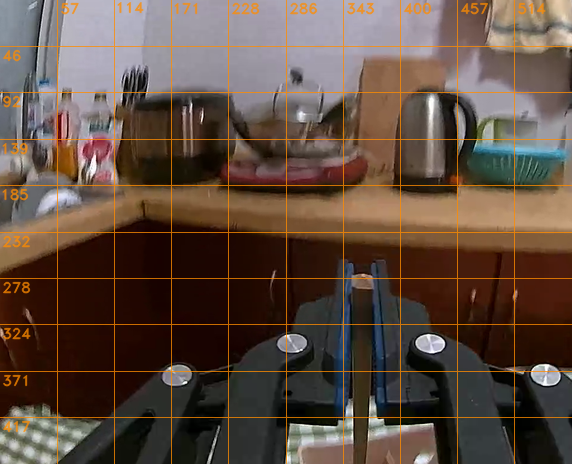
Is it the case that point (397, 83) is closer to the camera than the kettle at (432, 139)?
No.
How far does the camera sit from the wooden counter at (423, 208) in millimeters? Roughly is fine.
643
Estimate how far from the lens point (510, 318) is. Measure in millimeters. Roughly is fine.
544
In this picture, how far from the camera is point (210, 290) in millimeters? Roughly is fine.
769
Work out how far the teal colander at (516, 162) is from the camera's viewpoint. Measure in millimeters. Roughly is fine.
704
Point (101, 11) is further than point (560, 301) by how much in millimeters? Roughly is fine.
594
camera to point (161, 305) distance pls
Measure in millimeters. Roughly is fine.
853
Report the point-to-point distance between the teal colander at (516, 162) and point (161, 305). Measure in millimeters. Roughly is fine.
895
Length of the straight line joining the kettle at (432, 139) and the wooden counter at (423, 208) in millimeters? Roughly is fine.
167
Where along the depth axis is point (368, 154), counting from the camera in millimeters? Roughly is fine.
1040
